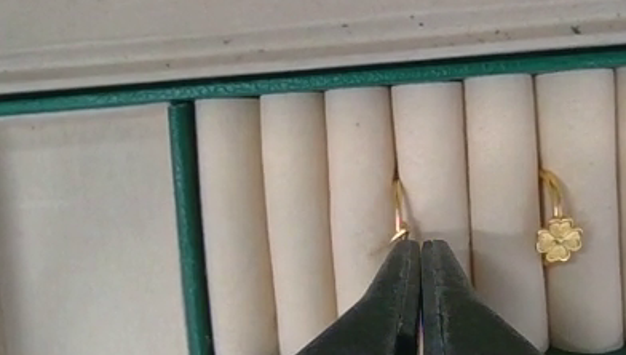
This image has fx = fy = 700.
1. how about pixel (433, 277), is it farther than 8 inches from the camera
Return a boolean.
false
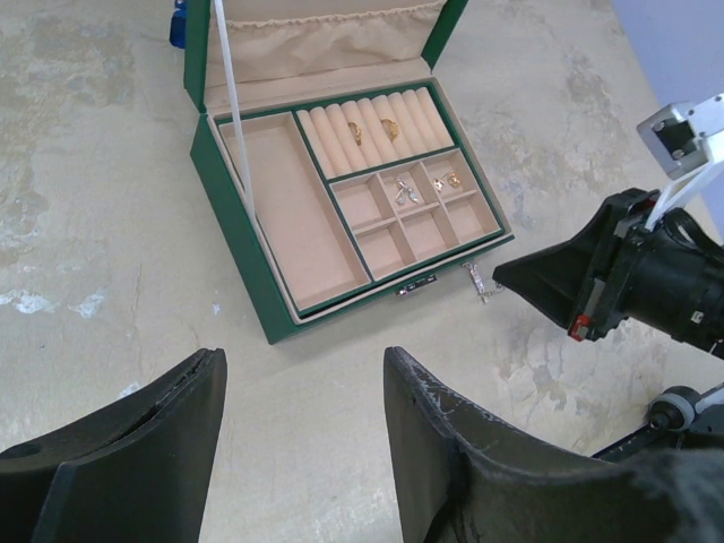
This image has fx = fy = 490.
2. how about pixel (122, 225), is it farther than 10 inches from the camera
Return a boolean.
true
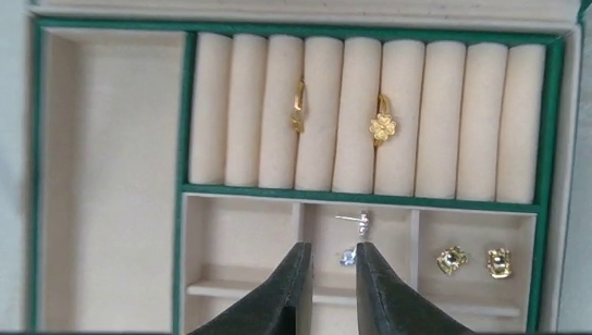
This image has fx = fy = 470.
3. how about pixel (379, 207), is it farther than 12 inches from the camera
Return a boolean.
false
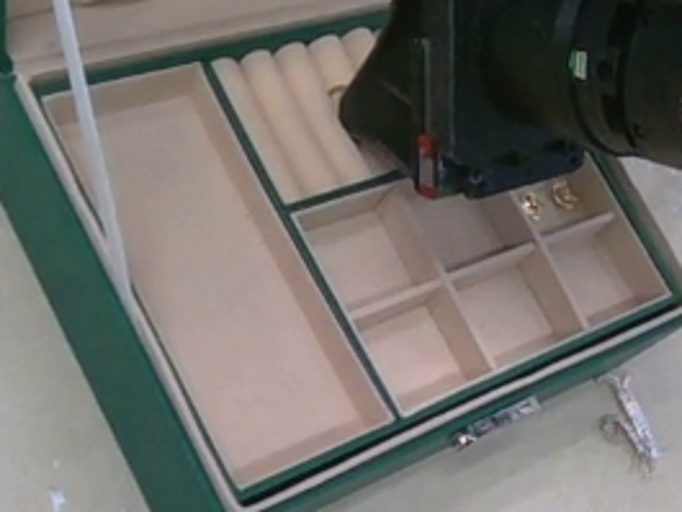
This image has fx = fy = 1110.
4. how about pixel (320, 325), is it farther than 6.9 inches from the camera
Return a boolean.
true
